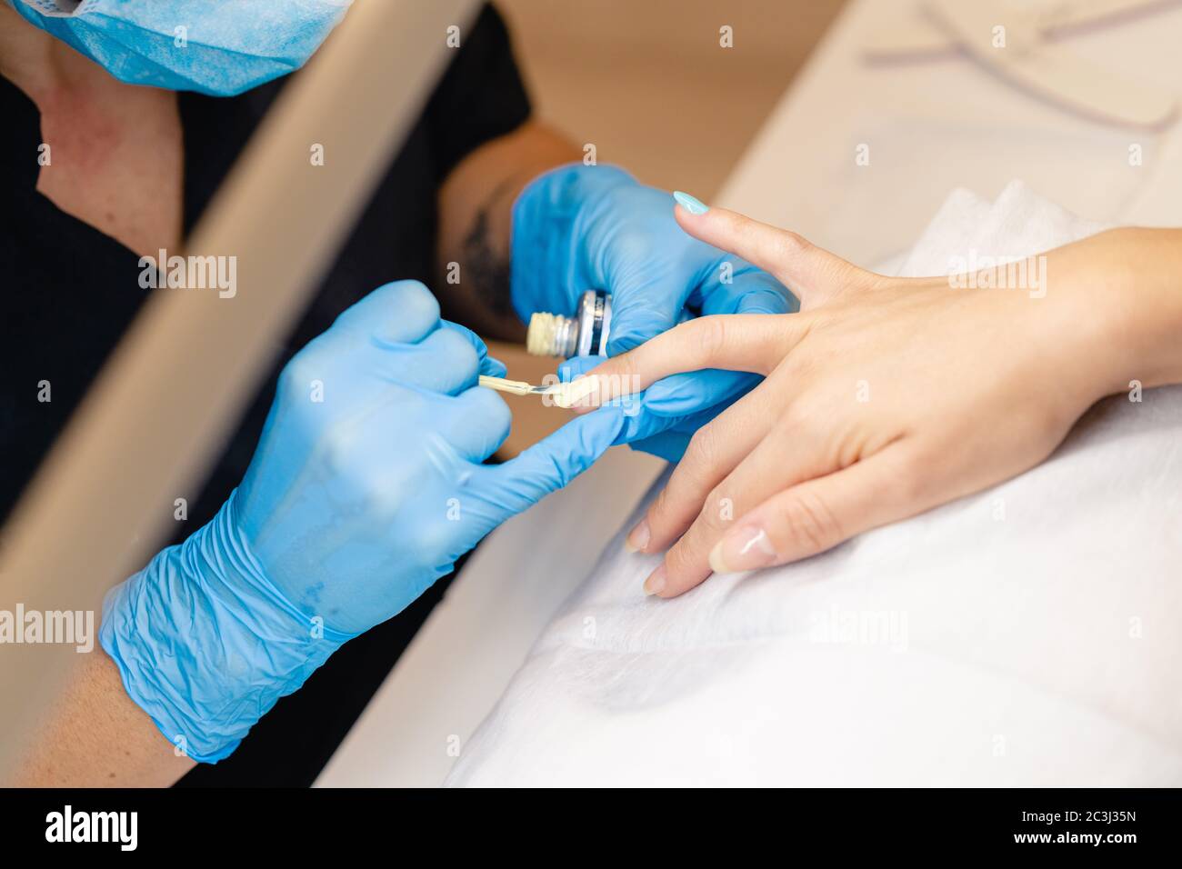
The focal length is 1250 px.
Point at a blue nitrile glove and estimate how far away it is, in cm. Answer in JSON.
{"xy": [331, 519], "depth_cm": 41.8}
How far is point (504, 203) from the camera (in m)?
0.578
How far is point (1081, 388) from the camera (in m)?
0.387
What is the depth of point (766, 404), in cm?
42.6
